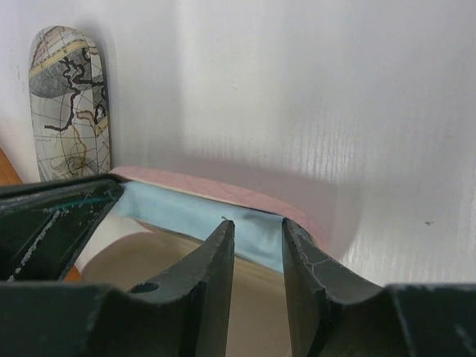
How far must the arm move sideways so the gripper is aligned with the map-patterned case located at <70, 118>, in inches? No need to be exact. Should be 6 in to the left.
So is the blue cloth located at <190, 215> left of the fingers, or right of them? left
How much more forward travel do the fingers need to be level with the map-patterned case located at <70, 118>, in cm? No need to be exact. 11 cm from the fingertips.
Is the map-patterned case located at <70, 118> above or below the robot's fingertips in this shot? In the shot, the map-patterned case located at <70, 118> is above the robot's fingertips.
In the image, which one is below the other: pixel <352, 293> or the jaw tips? Pixel <352, 293> appears below the jaw tips in the image.
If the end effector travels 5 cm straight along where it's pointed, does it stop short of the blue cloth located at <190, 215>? Nope.
